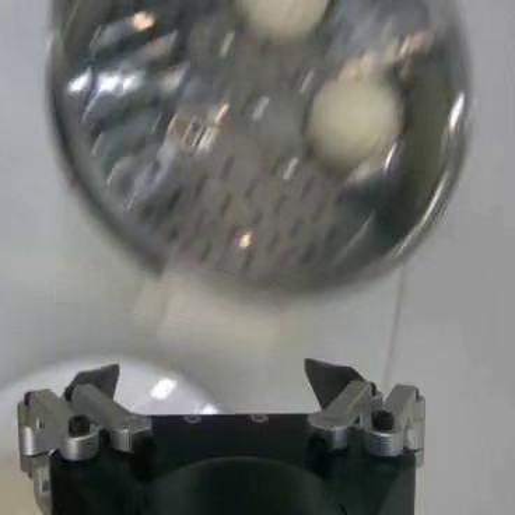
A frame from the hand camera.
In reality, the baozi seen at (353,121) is 3.0 inches wide.
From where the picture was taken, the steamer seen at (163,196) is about 13.1 inches away.
